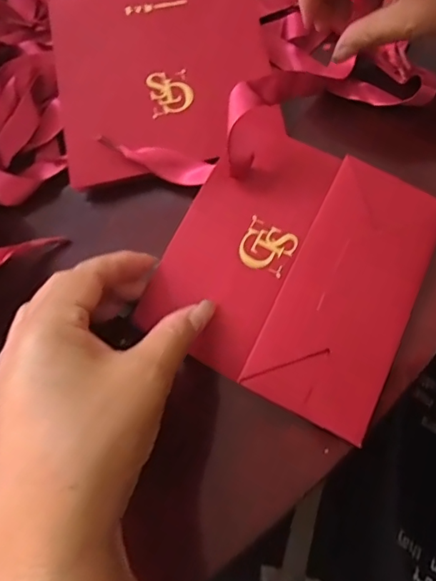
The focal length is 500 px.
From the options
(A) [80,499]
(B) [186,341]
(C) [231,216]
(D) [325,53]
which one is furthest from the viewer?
(D) [325,53]

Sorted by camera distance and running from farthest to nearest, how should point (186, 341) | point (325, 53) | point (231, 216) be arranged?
point (325, 53) → point (231, 216) → point (186, 341)

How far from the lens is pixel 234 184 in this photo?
303 mm

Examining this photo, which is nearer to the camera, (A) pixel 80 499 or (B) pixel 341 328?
(A) pixel 80 499

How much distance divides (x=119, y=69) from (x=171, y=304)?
0.519 feet

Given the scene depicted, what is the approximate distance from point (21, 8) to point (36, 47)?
0.044m

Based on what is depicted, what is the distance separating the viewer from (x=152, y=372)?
9.60 inches

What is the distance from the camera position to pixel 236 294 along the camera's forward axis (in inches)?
11.60

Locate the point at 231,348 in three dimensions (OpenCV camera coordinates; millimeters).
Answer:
(10, 27, 292)

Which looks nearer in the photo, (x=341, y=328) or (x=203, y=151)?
(x=341, y=328)

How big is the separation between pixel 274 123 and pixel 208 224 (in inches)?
2.98

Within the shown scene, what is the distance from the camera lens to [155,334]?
0.261m

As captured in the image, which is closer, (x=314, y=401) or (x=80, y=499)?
(x=80, y=499)

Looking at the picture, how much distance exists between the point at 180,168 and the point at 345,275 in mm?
125

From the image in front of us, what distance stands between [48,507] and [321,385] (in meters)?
0.129

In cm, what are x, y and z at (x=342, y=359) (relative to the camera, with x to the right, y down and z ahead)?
(6.8, 3.4, 27.8)

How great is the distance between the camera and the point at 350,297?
278 millimetres

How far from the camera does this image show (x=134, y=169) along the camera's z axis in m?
0.326

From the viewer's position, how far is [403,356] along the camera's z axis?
0.925ft

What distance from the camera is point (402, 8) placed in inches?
9.05

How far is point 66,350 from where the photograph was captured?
23.8 cm

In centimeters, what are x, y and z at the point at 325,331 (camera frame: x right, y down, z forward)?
(5.9, 2.0, 27.8)

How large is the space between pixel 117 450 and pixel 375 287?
0.478ft
